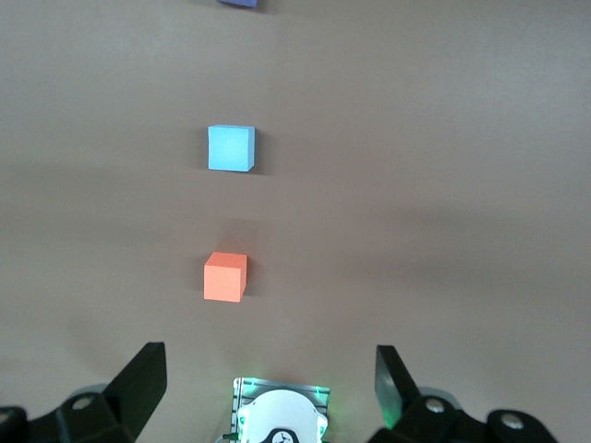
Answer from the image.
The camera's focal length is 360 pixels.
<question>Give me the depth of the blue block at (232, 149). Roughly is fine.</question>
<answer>Roughly 21 inches.</answer>
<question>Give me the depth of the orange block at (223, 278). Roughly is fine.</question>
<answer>Roughly 23 inches.</answer>
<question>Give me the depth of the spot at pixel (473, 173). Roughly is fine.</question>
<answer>Roughly 23 inches.</answer>
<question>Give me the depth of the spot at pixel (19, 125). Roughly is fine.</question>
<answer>Roughly 23 inches.</answer>
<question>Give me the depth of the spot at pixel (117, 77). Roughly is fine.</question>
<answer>Roughly 22 inches.</answer>
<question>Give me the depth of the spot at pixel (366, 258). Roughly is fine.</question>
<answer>Roughly 25 inches.</answer>
